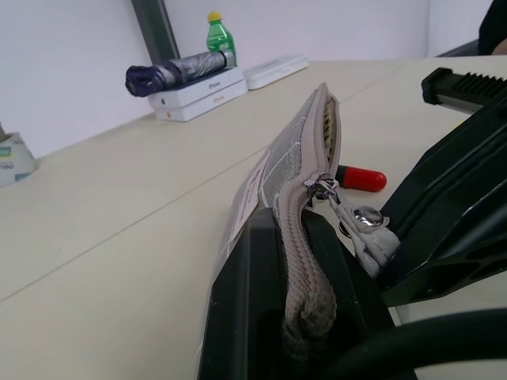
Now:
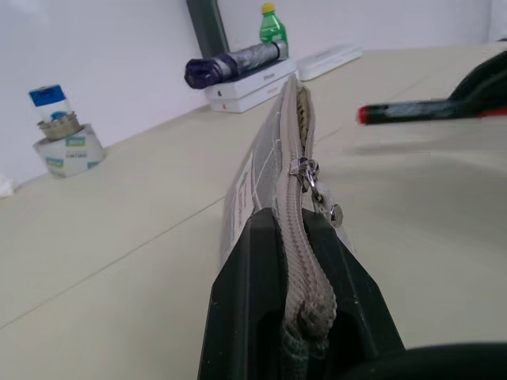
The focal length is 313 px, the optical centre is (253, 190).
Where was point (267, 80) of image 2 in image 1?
[212, 89]
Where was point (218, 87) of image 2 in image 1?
[161, 95]
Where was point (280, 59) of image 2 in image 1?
[226, 68]
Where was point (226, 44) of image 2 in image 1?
[176, 51]
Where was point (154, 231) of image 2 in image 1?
[77, 251]
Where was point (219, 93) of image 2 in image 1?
[163, 101]
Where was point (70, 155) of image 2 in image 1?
out of view
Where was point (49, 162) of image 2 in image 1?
out of view
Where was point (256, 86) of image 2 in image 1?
[201, 95]
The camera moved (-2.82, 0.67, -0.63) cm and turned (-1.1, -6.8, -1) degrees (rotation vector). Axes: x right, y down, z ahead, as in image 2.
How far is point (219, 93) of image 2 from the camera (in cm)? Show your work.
In image 1: (163, 101)
Lens distortion: small
With the camera's turn undone = (163, 101) rotated by (1.1, 6.8, 1) degrees = (203, 96)
Disparity in x = 203 - 219 = -16 px
Pixels from centre = 203 - 253 = -50 px
Depth = (focal length * move right - pixels from centre * move ahead) / disparity = (313 * (-2.82) - (-50) * (-0.63)) / (-16) = (-882.66 - 31.5) / (-16) = -914.16 / (-16) = 57.1 cm
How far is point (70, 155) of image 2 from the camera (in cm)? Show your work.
In image 1: out of view, so can't triangulate
Estimated depth ≈ 49.0 cm
